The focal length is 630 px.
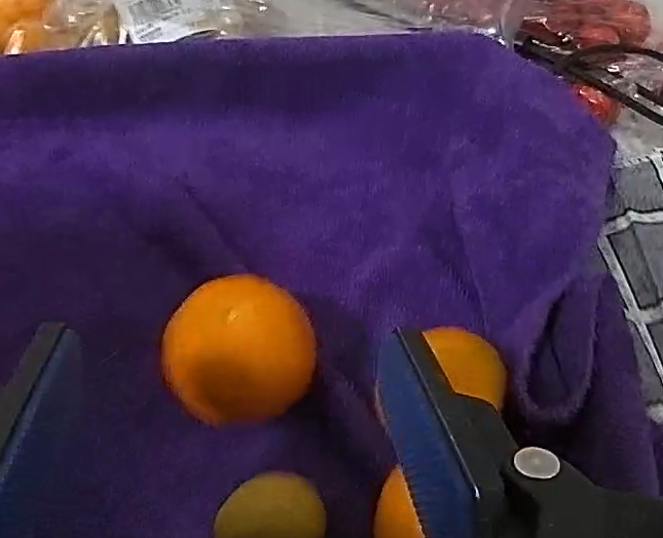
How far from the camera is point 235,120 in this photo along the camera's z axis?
24.9 cm

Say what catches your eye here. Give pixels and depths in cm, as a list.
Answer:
- yellow-green fruit (270, 517): 13.6 cm

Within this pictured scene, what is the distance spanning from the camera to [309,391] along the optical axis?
17.6cm

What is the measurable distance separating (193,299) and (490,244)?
0.305 feet

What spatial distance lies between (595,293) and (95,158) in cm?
19.0

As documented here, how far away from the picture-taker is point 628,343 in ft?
0.51

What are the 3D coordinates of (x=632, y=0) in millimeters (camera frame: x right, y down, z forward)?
(163, -131, 284)

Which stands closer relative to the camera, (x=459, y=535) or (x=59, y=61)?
(x=459, y=535)

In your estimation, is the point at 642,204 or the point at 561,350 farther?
the point at 642,204

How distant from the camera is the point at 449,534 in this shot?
0.08m

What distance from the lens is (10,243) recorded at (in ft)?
0.69

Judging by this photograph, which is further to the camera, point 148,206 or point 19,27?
point 19,27

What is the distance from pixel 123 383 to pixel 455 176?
0.428ft

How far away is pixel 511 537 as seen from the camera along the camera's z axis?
7.4 centimetres

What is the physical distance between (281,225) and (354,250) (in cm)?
2.7

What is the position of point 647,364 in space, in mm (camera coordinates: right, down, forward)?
(100, 33, 182)

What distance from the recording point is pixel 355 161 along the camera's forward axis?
239 mm

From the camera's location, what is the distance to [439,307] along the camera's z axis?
19.6cm
